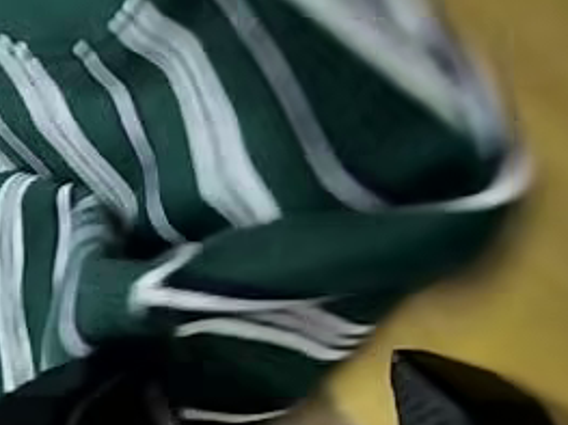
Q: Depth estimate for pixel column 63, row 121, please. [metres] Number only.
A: 0.133
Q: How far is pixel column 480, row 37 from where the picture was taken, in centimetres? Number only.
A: 8.4
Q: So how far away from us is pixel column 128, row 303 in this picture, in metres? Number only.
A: 0.092
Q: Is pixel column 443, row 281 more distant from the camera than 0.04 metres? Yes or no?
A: yes
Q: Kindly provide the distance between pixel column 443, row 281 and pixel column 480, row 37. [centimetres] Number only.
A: 3.0
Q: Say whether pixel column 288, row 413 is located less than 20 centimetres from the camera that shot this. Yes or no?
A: yes
